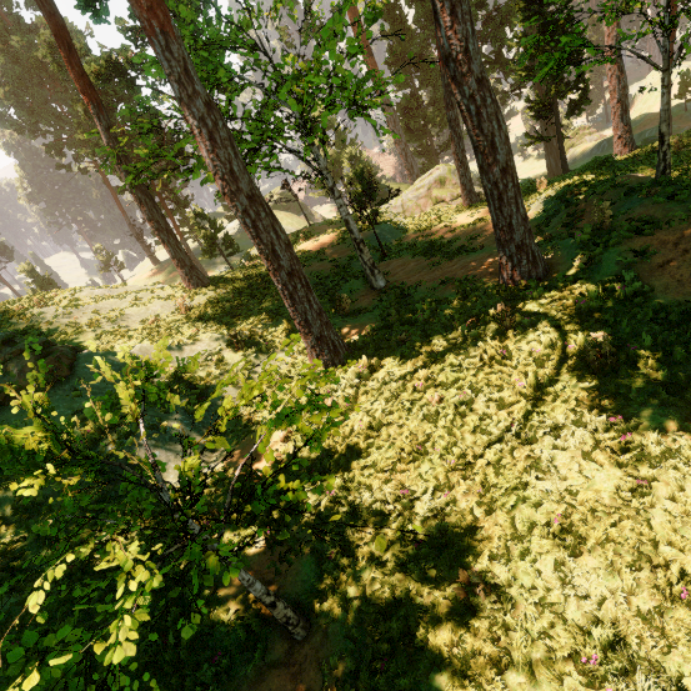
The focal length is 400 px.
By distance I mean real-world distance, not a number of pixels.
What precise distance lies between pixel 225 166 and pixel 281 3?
3675mm

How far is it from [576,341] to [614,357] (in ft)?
3.42

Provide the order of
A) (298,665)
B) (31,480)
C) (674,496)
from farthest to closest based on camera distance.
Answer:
(298,665)
(674,496)
(31,480)

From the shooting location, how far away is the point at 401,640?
18.1 ft

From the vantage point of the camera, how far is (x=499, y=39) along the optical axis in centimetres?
3860

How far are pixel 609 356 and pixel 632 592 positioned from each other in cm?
425

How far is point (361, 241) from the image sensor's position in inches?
619

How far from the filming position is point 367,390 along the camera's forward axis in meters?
10.7

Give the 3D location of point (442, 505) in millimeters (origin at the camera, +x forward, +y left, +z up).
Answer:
(6883, -1688, -2754)

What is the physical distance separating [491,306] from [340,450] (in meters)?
5.99

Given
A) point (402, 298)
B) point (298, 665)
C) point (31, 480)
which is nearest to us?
point (31, 480)

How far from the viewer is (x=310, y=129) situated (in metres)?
12.0

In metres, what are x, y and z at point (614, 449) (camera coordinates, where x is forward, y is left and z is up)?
(6.23, -4.25, -1.63)

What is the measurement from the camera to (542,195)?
17.3 m

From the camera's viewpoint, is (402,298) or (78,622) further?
(402,298)

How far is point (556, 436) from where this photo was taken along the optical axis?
710 centimetres

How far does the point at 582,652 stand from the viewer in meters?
4.48

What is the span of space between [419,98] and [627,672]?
5301cm

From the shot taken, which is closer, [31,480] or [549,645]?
[31,480]

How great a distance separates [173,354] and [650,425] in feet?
44.6

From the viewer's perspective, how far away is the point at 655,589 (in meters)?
4.76

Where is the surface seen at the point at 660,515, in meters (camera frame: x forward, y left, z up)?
(5.45, -4.36, -2.35)

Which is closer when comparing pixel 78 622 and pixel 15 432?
pixel 15 432
